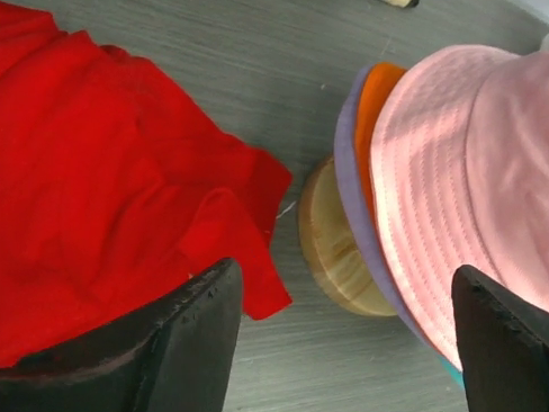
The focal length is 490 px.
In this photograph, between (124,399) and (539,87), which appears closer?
(124,399)

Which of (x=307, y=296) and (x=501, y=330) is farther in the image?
(x=307, y=296)

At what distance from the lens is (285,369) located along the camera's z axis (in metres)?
0.363

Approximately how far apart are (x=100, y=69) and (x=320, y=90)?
0.205m

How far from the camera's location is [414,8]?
521 millimetres

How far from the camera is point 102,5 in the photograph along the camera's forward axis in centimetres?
35.4

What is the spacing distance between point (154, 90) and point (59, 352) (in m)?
0.268

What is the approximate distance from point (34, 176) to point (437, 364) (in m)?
0.360

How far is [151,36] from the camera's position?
36.6cm

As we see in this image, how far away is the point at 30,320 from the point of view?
25.0 cm

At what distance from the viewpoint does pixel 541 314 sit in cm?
9.1

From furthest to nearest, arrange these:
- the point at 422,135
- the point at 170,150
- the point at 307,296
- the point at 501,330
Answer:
the point at 307,296
the point at 170,150
the point at 422,135
the point at 501,330

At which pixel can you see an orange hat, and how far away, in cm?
(378, 100), 29.6 cm

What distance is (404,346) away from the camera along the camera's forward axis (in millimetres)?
422

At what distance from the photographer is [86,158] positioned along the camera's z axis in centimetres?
27.2

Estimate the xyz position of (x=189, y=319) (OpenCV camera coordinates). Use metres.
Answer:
(-0.017, 0.024, 0.105)

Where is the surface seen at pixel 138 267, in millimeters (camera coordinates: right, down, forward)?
(-73, 34, 283)

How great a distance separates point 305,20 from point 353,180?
22.0 cm
